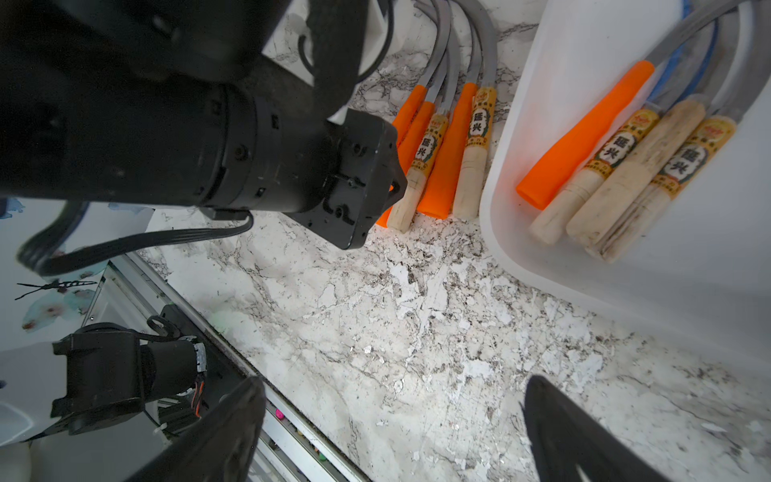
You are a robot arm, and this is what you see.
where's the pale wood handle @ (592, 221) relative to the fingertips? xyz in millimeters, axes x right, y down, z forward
(158, -63, 113)
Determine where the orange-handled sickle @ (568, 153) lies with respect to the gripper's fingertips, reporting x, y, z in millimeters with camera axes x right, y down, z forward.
(165, -123, 150)
